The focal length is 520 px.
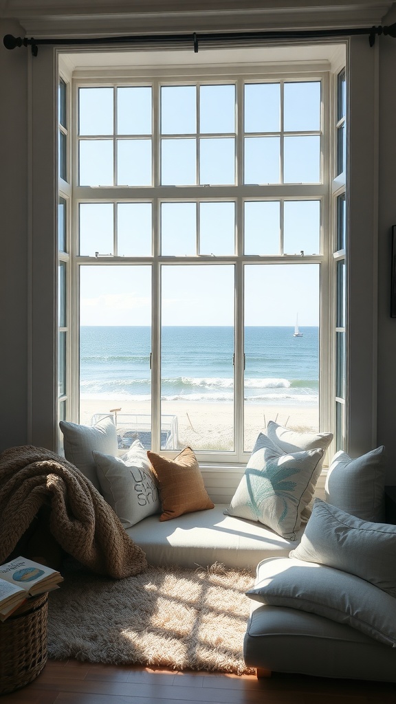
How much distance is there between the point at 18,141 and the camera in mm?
3352

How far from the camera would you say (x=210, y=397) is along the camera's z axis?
13.2 feet

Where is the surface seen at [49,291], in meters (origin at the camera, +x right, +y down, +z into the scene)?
(-0.95, -0.39, 3.35)

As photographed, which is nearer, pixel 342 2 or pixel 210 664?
pixel 210 664

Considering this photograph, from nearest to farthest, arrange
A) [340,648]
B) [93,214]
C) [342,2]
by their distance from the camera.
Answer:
[340,648], [342,2], [93,214]

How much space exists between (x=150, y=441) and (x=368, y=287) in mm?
1798

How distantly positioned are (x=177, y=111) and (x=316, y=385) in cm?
216

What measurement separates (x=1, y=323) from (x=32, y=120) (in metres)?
1.32

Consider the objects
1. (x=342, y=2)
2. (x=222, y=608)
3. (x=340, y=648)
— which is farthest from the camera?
(x=342, y=2)

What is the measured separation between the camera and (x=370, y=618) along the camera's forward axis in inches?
80.9

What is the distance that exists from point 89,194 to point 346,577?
114 inches

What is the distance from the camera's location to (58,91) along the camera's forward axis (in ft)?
11.0

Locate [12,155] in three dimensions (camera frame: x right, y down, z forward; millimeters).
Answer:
(-1199, -1270, 3352)

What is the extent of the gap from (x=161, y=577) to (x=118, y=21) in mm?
3332

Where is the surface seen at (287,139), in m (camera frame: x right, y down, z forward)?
(0.62, -1.48, 3.62)

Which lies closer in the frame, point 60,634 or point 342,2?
point 60,634

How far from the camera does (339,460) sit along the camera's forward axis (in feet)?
10.1

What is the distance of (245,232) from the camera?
11.9ft

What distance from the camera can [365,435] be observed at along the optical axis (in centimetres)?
321

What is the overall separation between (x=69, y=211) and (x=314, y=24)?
1972 mm

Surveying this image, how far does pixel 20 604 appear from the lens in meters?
1.98

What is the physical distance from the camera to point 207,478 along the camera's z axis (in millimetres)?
3539
